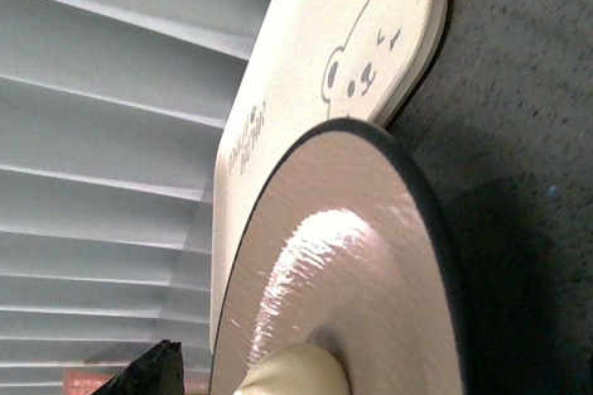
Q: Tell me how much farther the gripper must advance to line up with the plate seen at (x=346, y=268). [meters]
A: 0.093 meters.
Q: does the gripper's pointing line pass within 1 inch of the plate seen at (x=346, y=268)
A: No.
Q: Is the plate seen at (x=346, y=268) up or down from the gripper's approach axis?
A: Down.
